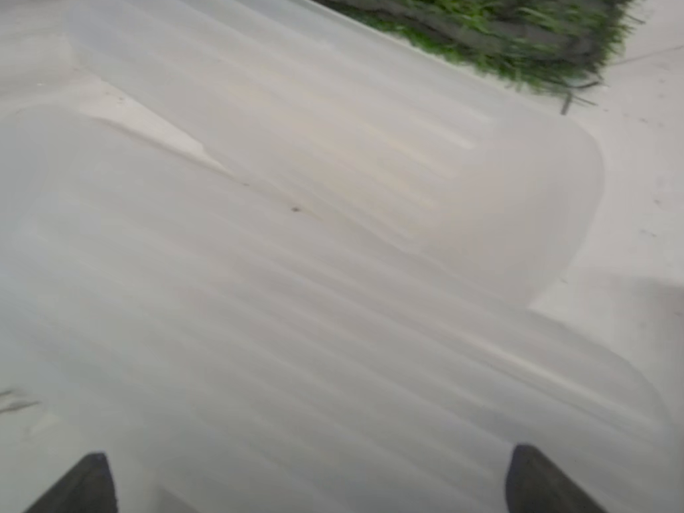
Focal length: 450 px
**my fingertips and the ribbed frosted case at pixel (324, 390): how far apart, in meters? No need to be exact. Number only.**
0.03

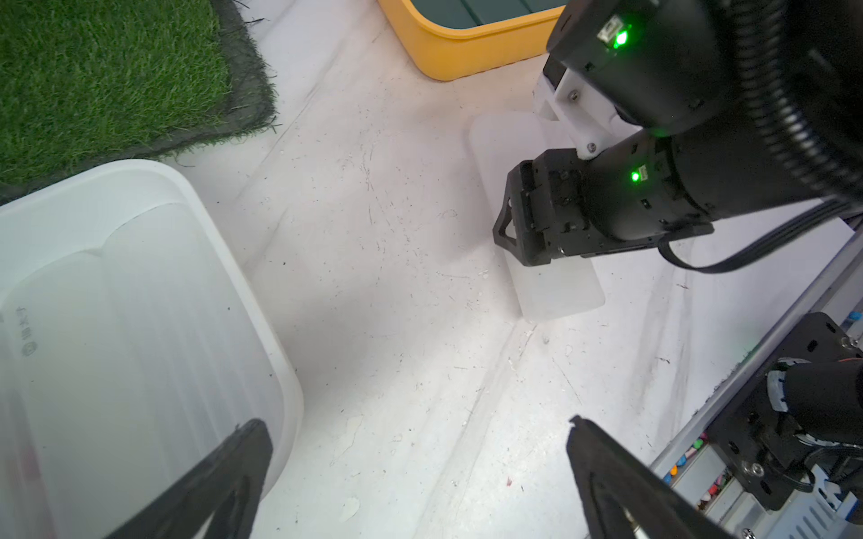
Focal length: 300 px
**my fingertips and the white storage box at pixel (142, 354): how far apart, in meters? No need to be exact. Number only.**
0.25

